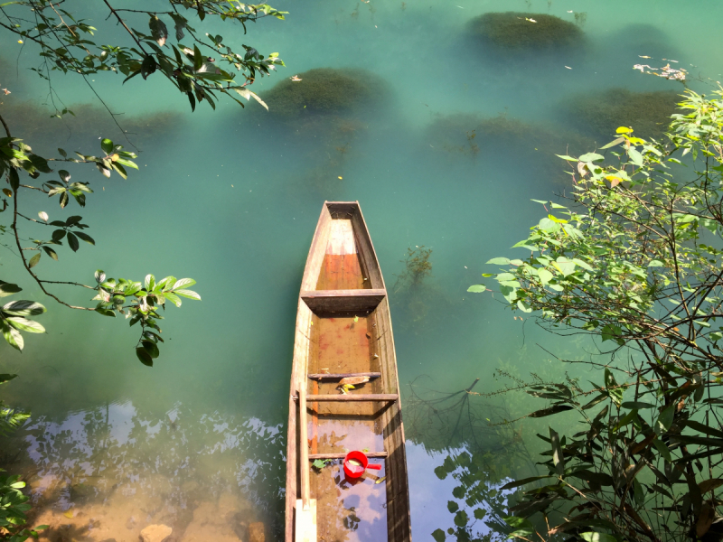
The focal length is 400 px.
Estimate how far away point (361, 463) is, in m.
3.836
